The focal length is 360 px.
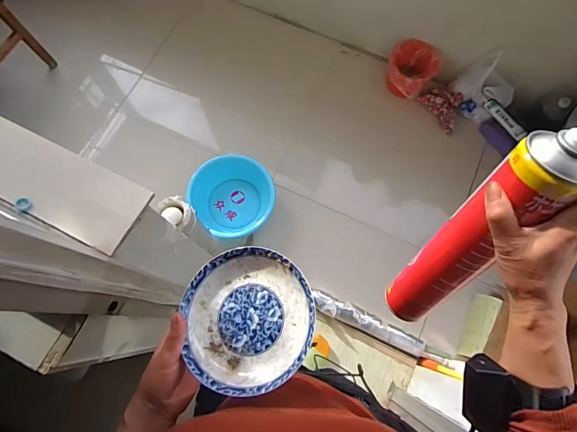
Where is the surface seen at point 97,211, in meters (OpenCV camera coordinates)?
(-0.304, -0.006, 0.572)

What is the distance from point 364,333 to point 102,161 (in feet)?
6.154

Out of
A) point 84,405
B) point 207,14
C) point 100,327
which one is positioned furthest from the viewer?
point 207,14

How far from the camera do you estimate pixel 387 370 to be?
4.244 feet

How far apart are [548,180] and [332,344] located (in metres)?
1.161

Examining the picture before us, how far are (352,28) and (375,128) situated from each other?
58.2 cm

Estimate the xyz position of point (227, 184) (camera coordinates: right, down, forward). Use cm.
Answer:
(-25.0, -13.0, 148.3)

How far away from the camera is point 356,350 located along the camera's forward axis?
132.0 centimetres

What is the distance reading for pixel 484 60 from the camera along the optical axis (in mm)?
1461

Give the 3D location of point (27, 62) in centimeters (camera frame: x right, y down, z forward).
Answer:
(-111.5, -65.6, 153.3)

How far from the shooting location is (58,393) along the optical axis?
1.137 meters

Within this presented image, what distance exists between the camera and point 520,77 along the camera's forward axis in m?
1.726

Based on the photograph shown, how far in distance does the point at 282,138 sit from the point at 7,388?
1.927 m

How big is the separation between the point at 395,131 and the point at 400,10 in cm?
63.8

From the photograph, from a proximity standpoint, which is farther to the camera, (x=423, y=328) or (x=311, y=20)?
(x=311, y=20)

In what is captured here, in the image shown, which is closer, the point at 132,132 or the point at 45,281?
the point at 45,281

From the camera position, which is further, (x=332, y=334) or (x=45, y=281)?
(x=332, y=334)

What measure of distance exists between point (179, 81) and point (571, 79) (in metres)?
1.982

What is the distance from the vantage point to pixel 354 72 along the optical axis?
7.042ft

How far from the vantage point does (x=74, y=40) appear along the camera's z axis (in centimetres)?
211.7

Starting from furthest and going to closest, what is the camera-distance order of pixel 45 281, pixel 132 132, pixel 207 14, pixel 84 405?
pixel 132 132 → pixel 207 14 → pixel 84 405 → pixel 45 281

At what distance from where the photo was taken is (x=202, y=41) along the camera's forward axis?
2.025 meters

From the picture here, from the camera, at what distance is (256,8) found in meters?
1.967
